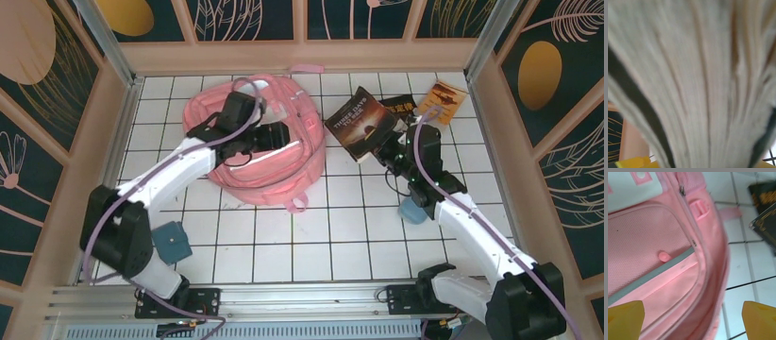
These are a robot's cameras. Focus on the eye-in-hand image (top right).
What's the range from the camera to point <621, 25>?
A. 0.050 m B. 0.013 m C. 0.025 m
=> A. 0.050 m
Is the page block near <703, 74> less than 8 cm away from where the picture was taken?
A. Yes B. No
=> A. Yes
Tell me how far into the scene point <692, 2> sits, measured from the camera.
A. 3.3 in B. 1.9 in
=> B. 1.9 in
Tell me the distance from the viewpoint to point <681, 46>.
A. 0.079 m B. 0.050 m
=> B. 0.050 m
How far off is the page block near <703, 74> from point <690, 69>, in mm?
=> 4 mm
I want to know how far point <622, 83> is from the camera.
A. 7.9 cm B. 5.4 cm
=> B. 5.4 cm
